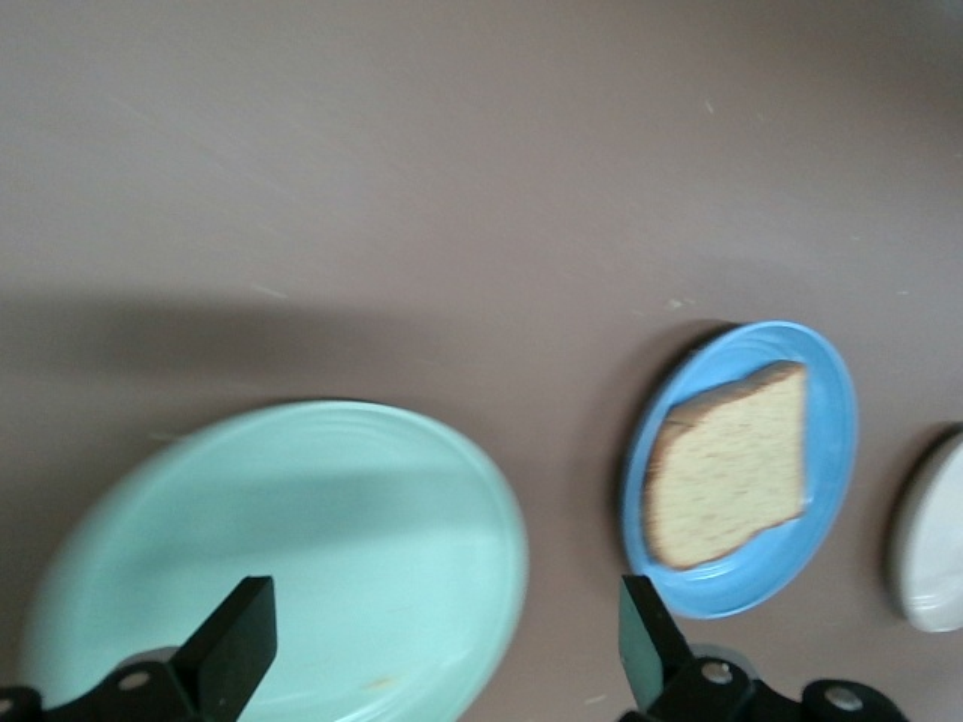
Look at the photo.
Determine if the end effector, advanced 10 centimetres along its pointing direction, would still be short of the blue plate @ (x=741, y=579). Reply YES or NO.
YES

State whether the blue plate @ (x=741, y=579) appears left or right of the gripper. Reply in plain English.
With the gripper as reference, the blue plate @ (x=741, y=579) sits to the right.

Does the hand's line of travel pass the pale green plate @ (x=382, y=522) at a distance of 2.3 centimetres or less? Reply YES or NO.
NO

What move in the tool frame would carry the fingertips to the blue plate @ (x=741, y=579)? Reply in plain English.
The TCP reaches the blue plate @ (x=741, y=579) after a tool-frame translation of 18.6 centimetres to the right, 10.5 centimetres down and 22.7 centimetres forward.

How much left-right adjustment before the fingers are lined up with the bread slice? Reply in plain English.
Measured left/right from the fingertips, the bread slice sits 15.8 centimetres to the right.

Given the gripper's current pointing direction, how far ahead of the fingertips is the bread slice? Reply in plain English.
The bread slice lies ahead of the gripper tips, along the gripper axis, by 19.0 centimetres.

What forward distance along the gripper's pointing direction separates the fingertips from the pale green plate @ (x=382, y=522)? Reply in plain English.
To be level with the pale green plate @ (x=382, y=522), the gripper must still advance 10.2 centimetres.

